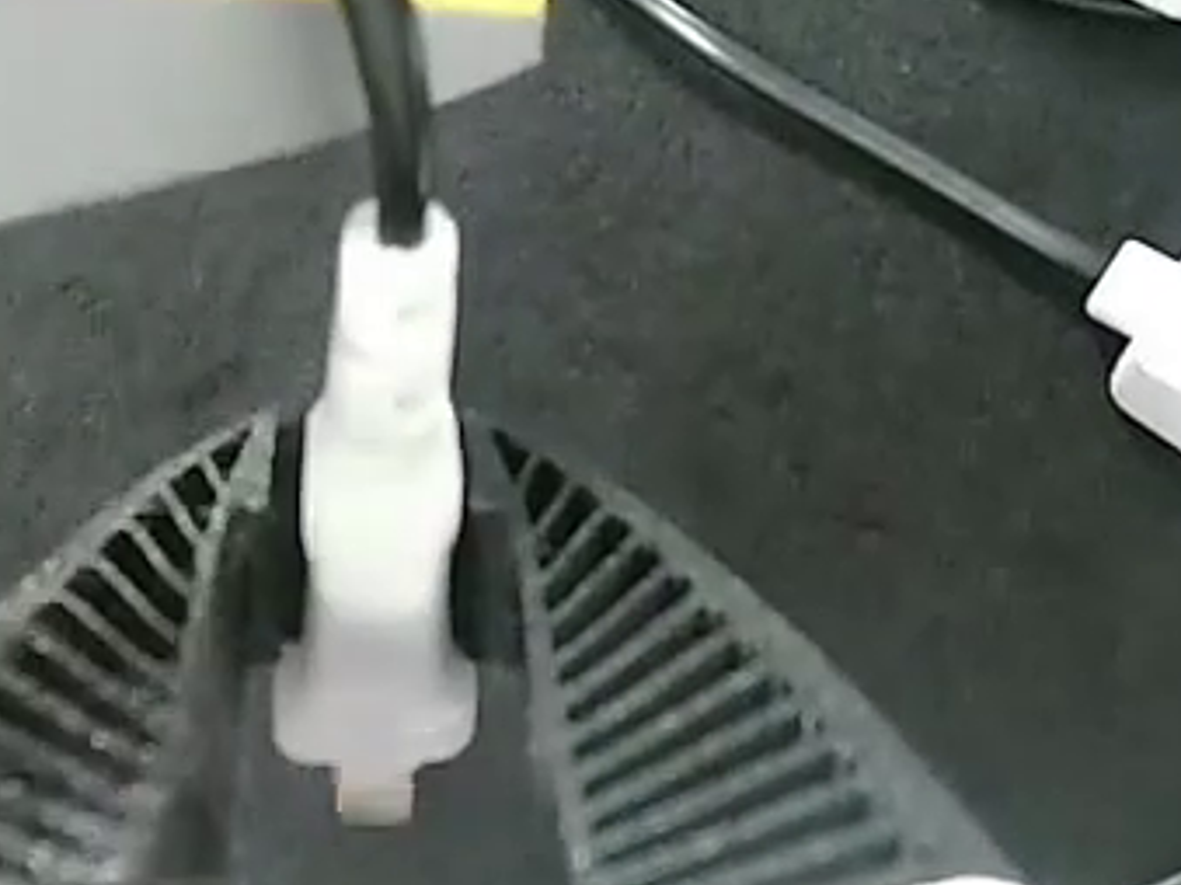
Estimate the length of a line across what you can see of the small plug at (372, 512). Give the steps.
Real size ≈ 1.2 cm
Endpoints: (301, 512), (461, 512)
Size in pixels = 461 - 301 = 160 px
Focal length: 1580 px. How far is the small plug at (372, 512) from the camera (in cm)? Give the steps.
Depth = focal length · real size / size in pixels = 1580 · 1.2 / 160 = 11.8 cm
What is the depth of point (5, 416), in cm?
24.1
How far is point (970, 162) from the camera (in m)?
0.227
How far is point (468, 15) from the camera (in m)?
0.116
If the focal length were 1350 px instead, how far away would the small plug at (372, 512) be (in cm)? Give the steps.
Depth = focal length · real size / size in pixels = 1350 · 1.2 / 160 = 10.1 cm
